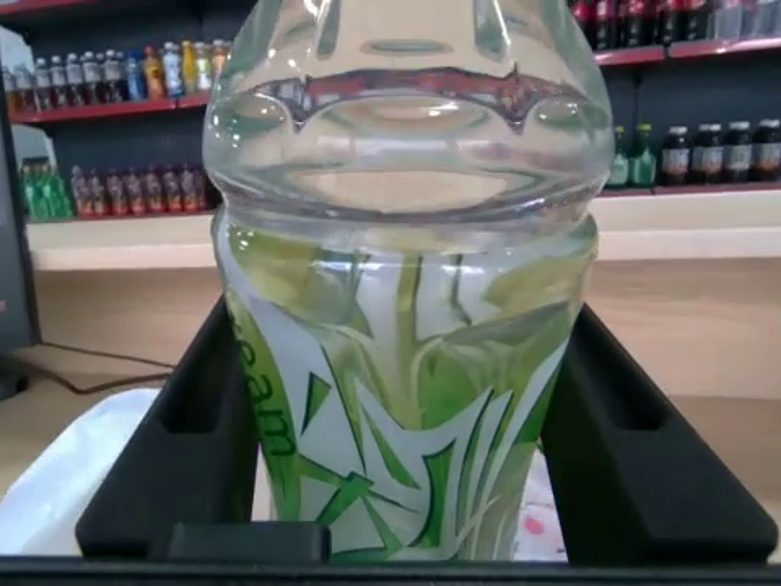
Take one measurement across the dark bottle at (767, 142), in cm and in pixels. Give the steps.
Physical span ≈ 18.1 cm
Edge pixels: (766, 180), (769, 120)
Span in pixels = √((769 − 766)² + (180 − 120)²) = 60 px
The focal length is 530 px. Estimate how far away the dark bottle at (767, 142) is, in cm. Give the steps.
Distance = focal length × physical span ÷ span in pixels = 530 × 18.1 ÷ 60 = 159.9 cm
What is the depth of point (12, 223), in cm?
43.2
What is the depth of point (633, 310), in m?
0.466
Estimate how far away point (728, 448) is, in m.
0.406
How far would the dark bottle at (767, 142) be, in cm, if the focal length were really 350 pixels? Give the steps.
Distance = focal length × physical span ÷ span in pixels = 350 × 18.1 ÷ 60 = 105.6 cm
